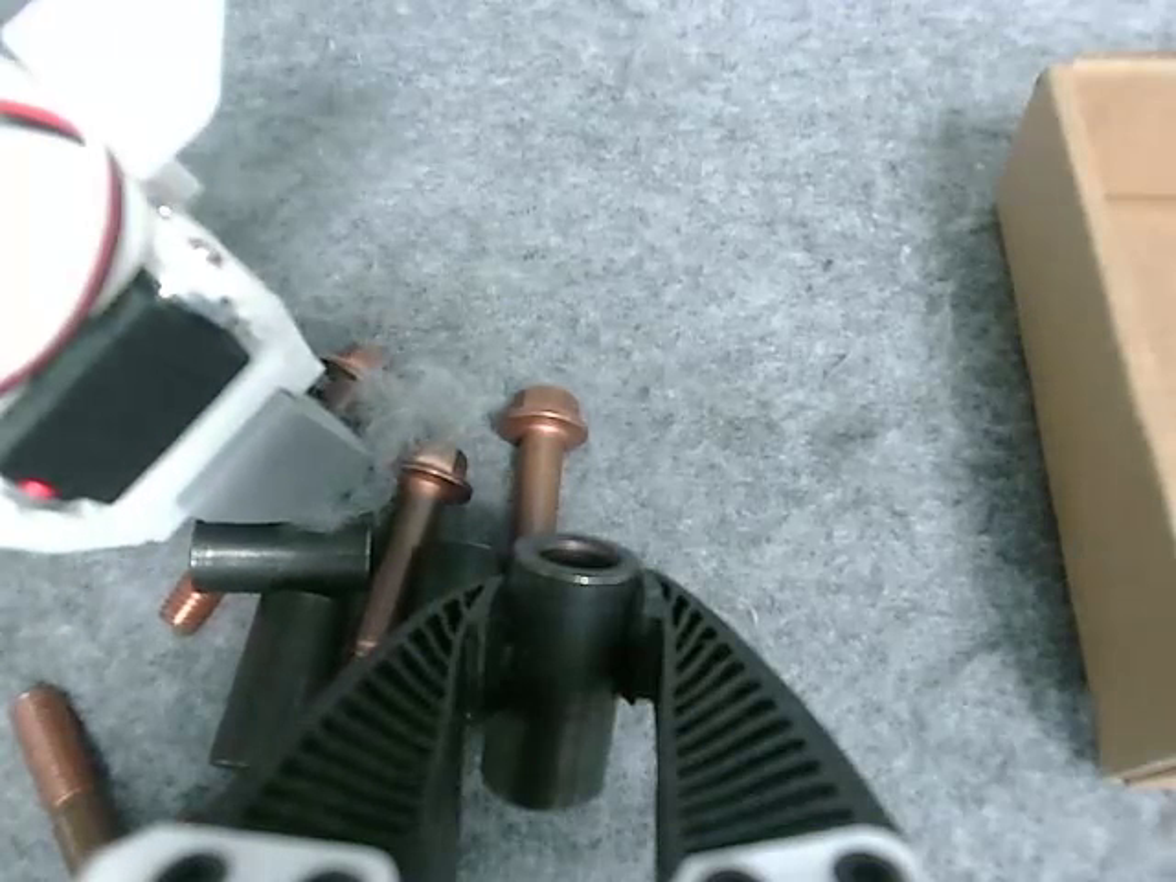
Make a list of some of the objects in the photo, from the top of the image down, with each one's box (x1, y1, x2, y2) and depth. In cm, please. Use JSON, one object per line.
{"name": "brown cardboard box", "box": [998, 55, 1176, 786], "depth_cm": 16.3}
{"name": "copper flange bolt", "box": [160, 345, 384, 636], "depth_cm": 16.8}
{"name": "copper flange bolt", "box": [498, 386, 588, 538], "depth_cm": 17.7}
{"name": "copper flange bolt", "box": [353, 447, 472, 658], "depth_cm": 17.3}
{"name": "copper flange bolt", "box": [11, 684, 119, 873], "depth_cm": 15.7}

